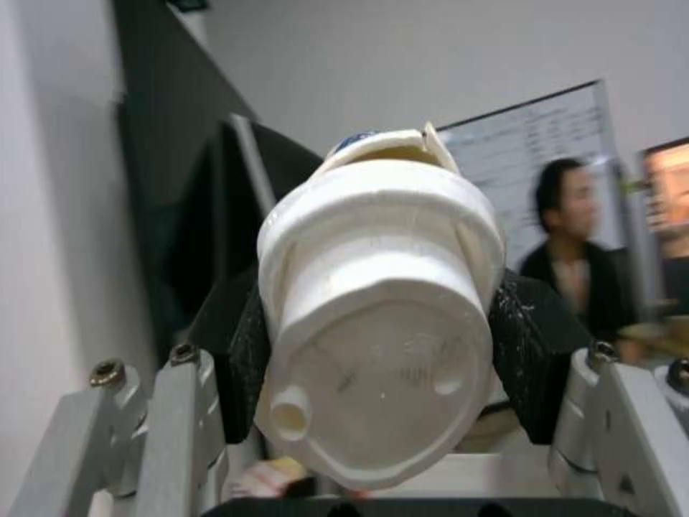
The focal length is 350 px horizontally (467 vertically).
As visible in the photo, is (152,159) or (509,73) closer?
(152,159)

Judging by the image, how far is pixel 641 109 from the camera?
235.3 cm

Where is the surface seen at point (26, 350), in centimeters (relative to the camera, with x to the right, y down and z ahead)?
(-62.3, 13.7, 66.5)

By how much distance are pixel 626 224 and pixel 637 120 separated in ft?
1.781

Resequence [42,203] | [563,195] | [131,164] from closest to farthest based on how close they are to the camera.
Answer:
1. [42,203]
2. [131,164]
3. [563,195]

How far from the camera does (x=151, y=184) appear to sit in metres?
0.761

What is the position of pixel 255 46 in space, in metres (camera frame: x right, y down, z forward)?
(-0.677, -1.175, 2.560)

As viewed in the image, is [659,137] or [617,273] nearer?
[617,273]

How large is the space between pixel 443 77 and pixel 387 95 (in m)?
0.410

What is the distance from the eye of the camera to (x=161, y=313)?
74.6cm

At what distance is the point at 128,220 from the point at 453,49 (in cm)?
229.3

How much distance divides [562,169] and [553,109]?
122.4 centimetres

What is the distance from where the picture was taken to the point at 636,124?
92.84 inches

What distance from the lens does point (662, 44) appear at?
2329mm

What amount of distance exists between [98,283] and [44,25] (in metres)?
0.413

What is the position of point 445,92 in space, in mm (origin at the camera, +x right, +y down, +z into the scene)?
(698, -874, 2451)

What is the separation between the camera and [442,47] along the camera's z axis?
96.19 inches

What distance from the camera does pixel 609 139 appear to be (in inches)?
91.88

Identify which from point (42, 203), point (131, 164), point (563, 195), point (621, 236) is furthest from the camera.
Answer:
point (621, 236)

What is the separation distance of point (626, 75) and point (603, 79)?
14.9 cm

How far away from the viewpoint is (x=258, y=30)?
255.5 centimetres

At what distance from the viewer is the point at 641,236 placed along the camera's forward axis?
7.732ft

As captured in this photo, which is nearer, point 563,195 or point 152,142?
point 152,142
